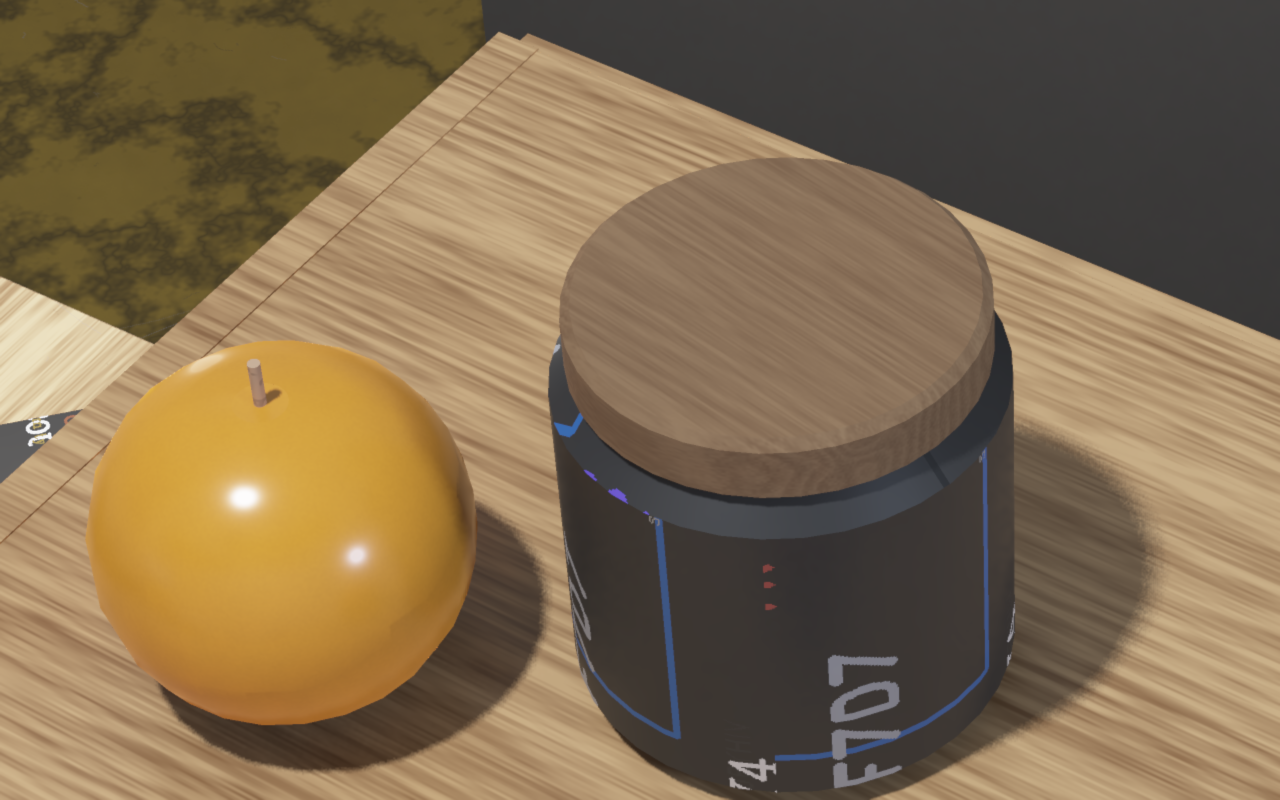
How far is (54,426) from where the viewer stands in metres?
1.566

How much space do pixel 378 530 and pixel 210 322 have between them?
140 mm

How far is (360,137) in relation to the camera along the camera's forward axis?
278.3 cm

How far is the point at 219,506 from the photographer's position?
0.797m

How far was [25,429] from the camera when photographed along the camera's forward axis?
156.6 centimetres

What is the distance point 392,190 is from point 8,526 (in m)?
0.125

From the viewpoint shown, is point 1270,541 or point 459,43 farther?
point 459,43

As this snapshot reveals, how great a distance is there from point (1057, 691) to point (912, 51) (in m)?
1.030

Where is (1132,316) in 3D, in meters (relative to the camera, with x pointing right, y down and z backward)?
(0.104, -0.018, -0.911)

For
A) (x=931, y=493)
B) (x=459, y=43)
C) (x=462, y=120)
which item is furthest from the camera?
(x=459, y=43)

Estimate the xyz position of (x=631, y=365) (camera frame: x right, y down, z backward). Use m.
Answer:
(-0.002, -0.006, -0.772)

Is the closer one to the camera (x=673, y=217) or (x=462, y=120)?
(x=673, y=217)

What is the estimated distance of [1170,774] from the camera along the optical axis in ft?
2.687

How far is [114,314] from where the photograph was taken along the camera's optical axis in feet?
8.778

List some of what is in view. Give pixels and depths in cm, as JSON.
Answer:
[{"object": "jar", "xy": [786, 473], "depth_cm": 76.0}]

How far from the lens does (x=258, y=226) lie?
8.946 feet

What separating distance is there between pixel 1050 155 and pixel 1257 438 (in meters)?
0.960

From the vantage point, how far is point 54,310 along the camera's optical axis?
169.1 centimetres
